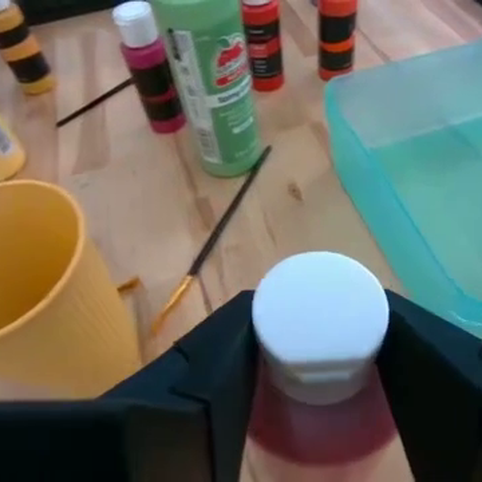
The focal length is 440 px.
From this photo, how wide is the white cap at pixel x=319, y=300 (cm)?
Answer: 2.6 cm
